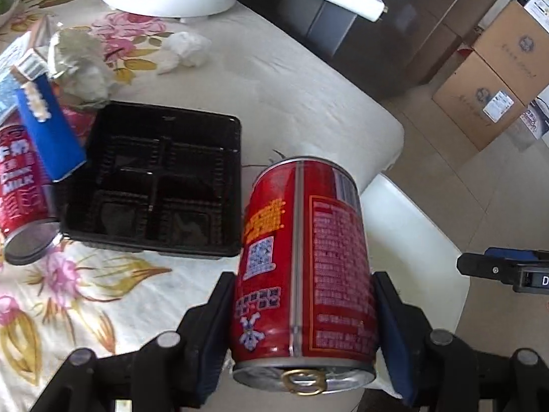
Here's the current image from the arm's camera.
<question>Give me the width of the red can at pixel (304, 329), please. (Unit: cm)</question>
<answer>4.3 cm</answer>
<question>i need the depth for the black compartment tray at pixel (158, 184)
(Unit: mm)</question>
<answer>189 mm</answer>
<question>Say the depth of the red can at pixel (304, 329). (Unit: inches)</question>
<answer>3.1 in</answer>
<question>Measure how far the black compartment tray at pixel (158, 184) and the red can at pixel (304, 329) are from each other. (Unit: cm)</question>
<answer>15.4 cm</answer>
